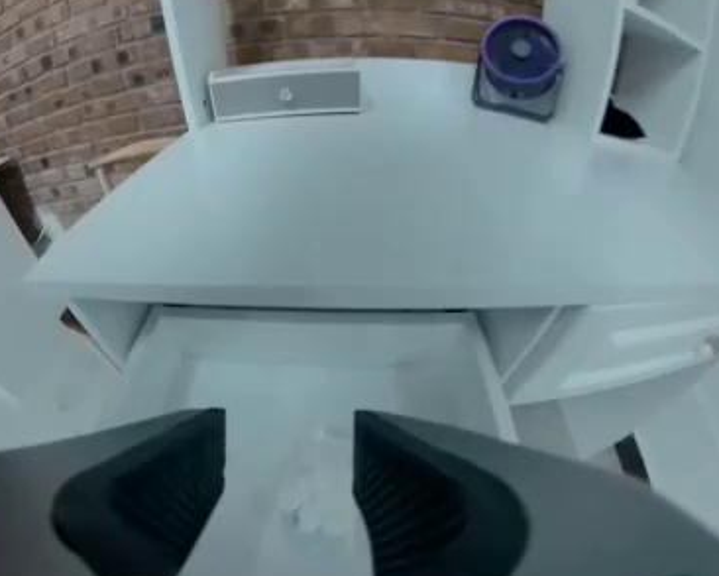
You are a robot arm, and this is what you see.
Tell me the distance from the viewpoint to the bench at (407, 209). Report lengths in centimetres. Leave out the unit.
22.0
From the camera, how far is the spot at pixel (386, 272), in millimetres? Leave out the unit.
172
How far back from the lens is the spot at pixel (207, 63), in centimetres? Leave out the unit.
36.3
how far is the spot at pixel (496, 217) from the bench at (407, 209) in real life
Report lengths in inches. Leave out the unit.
2.7
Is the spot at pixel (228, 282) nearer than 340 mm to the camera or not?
Yes
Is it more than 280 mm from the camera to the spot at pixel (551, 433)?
Yes
